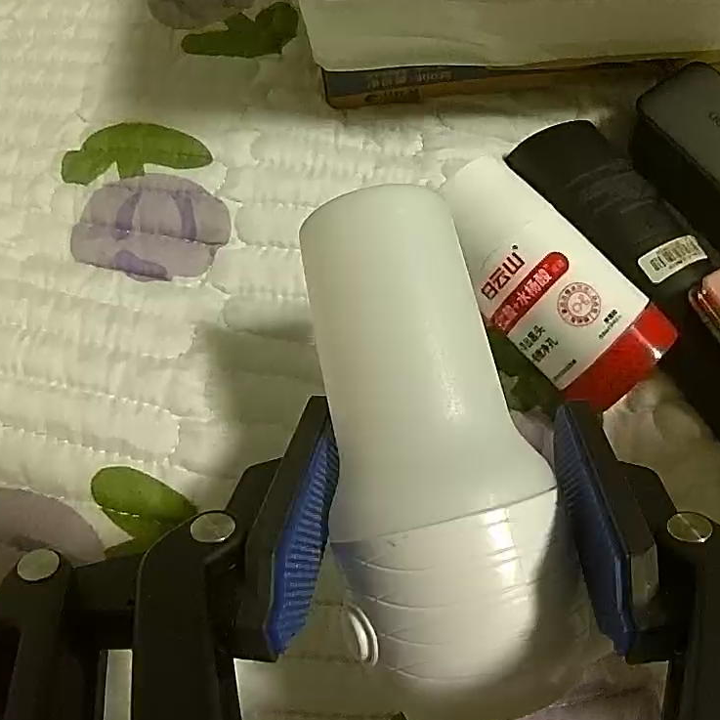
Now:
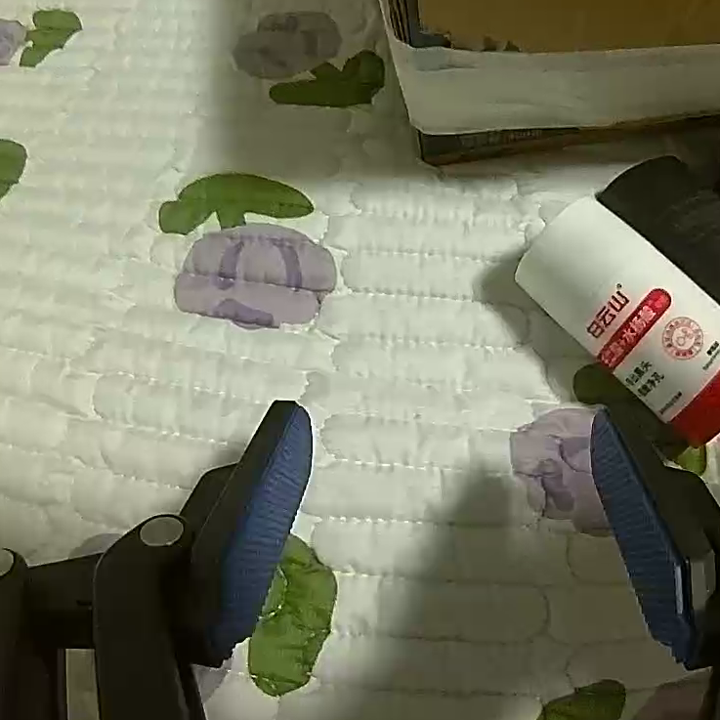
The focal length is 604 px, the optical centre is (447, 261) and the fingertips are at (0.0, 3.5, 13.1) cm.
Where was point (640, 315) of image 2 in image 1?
[535, 278]
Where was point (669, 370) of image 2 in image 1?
[564, 336]
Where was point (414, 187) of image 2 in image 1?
[315, 138]
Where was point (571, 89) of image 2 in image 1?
[476, 22]
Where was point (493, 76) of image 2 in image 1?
[395, 6]
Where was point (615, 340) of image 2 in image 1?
[509, 303]
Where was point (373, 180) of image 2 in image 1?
[275, 130]
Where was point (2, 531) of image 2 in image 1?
out of view
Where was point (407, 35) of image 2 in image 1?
out of view
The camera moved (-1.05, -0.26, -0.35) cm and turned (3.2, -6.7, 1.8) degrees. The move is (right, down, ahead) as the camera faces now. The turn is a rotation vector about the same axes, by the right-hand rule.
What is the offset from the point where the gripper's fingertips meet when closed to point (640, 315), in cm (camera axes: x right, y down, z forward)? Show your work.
Same point in image 1: (535, 278)
Lens distortion: too large to triangulate
Depth by eye ≈ 15.3 cm
Right of the camera ≈ 5.1 cm
Down from the camera ≈ 1.4 cm
From the fingertips = (right, down, depth) - fingertips = (5.1, 1.4, 15.3) - (0.0, 3.5, 13.1) = (5.1, -2.1, 2.2) cm
Is that point where the fingertips would close? no
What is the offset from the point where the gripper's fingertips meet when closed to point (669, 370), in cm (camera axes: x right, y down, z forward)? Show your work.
Same point in image 1: (564, 336)
Lens distortion: too large to triangulate
Depth by eye ≈ 14.8 cm
Right of the camera ≈ 5.8 cm
Down from the camera ≈ 2.8 cm
From the fingertips = (right, down, depth) - fingertips = (5.8, 2.8, 14.8) - (0.0, 3.5, 13.1) = (5.8, -0.7, 1.7) cm
Is that point where the fingertips would close? no
